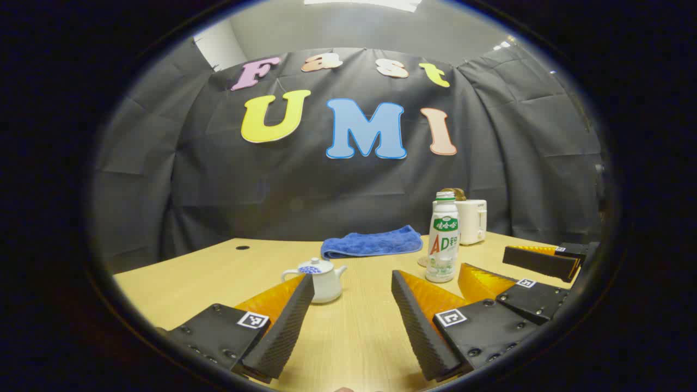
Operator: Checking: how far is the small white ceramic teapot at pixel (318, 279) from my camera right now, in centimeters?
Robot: About 25.8 centimeters.
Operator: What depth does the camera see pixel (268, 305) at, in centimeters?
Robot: About 8.0 centimeters.
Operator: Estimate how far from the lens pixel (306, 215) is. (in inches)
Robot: About 28.6 inches.
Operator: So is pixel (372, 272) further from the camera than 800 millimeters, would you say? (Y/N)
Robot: N.
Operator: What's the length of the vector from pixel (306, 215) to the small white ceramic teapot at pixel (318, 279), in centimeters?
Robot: About 49.4 centimeters.
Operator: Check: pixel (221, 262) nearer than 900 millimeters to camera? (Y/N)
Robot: Y.
